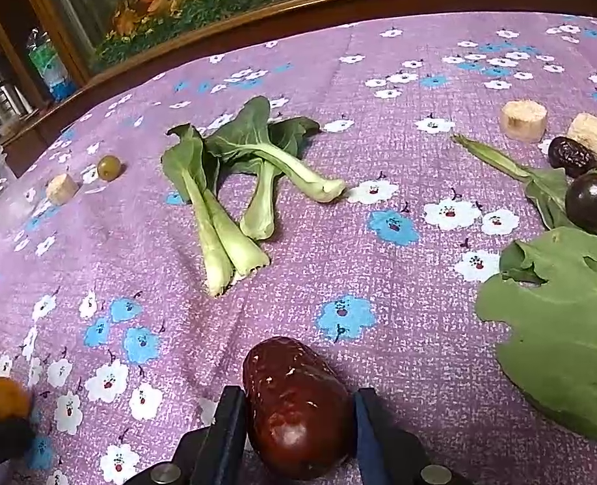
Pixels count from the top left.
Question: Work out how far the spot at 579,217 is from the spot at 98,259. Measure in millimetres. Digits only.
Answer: 273

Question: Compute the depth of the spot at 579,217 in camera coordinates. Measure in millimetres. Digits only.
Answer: 140

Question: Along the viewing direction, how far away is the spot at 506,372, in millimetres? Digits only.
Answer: 115

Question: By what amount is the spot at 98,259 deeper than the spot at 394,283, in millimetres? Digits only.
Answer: 85

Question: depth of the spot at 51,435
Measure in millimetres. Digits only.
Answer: 148

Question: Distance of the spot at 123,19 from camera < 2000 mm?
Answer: yes

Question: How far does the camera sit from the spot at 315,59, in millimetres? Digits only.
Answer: 418

